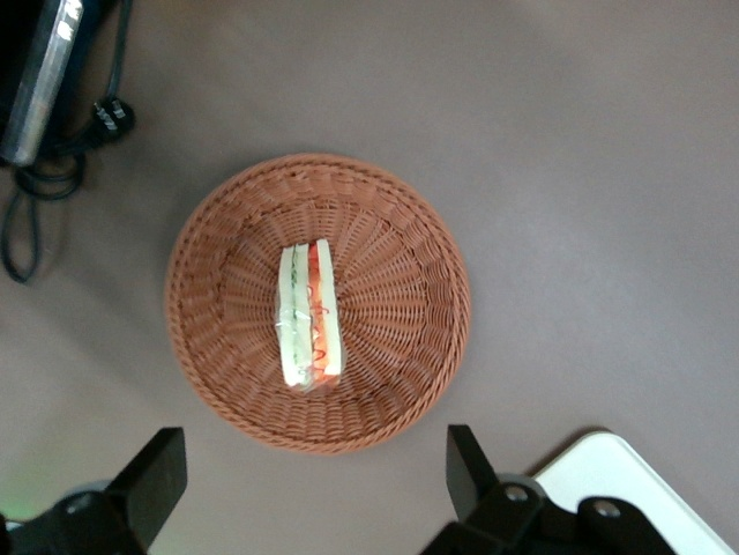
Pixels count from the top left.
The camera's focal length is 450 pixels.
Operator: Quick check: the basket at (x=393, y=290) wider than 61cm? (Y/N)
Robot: N
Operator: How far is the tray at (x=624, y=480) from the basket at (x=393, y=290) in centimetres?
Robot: The distance is about 33.8cm.
